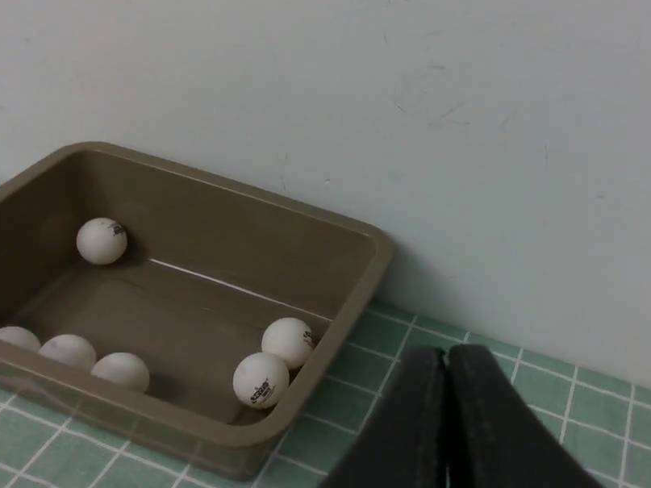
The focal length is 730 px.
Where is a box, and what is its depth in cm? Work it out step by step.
Pixel: (244, 259)
Edges: (80, 418), (178, 164)
Span in pixels = √((178 - 80)² + (418 - 164)²) = 272 px
True span ≈ 21.4 cm
Distance = focal length · true span / span in pixels = 730 · 21.4 / 272 = 57.4 cm
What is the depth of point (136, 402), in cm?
42.7
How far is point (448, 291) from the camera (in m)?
0.62
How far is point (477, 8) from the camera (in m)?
0.47
